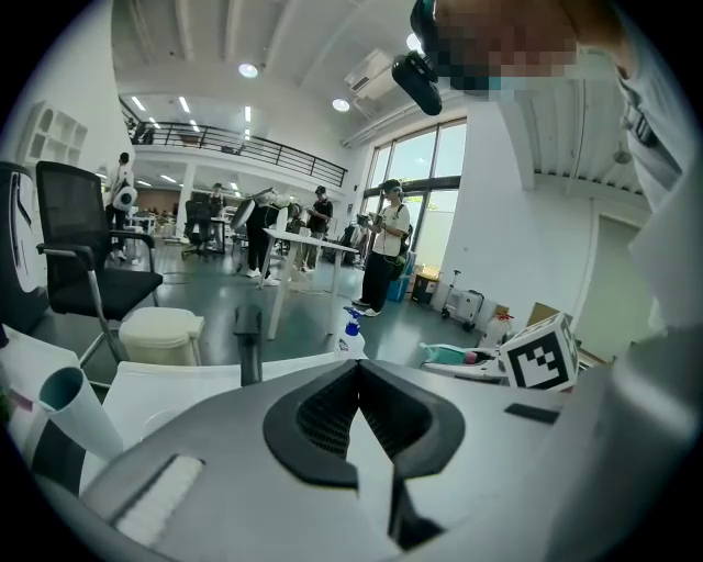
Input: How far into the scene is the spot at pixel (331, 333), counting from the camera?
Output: roughly 1.33m
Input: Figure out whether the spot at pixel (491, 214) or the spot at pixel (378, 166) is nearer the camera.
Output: the spot at pixel (491, 214)
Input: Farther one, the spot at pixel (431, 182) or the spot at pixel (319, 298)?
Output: the spot at pixel (431, 182)
